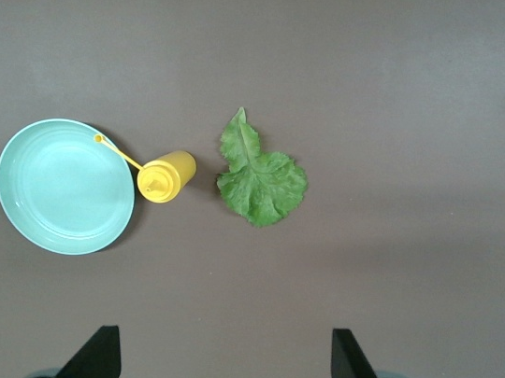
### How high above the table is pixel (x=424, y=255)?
0.0 centimeters

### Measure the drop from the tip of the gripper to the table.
38.4 centimeters

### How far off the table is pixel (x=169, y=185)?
14.8 centimeters

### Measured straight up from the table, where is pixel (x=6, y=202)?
2.3 centimeters

